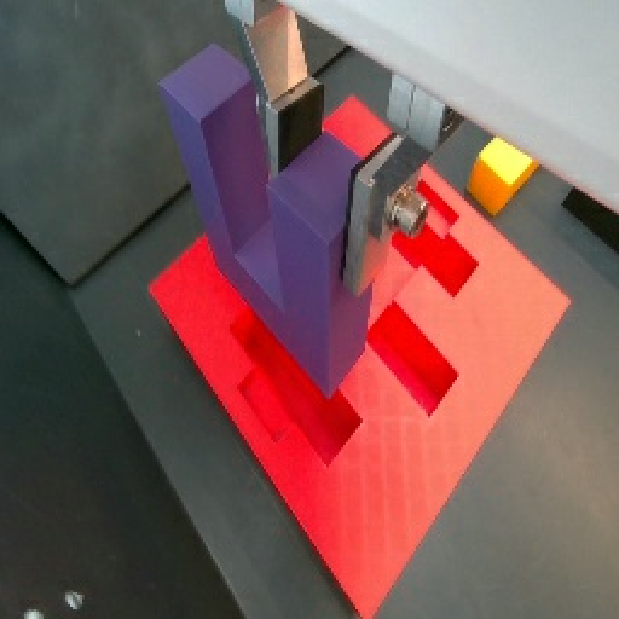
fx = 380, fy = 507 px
From this vantage point, how far off is the point at (238, 66) in cm? No need to be exact. Answer in JSON. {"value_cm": 16}
Check whether the point at (371, 107) lies at a greater depth than the point at (243, 523). Answer in JSON. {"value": true}
Which is at less depth: the point at (356, 443) or the point at (431, 368)? Answer in JSON. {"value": "point at (356, 443)"}
Checking: how far is the point at (59, 397) from my camera right now in cm? No need to be exact. Answer in JSON. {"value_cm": 25}
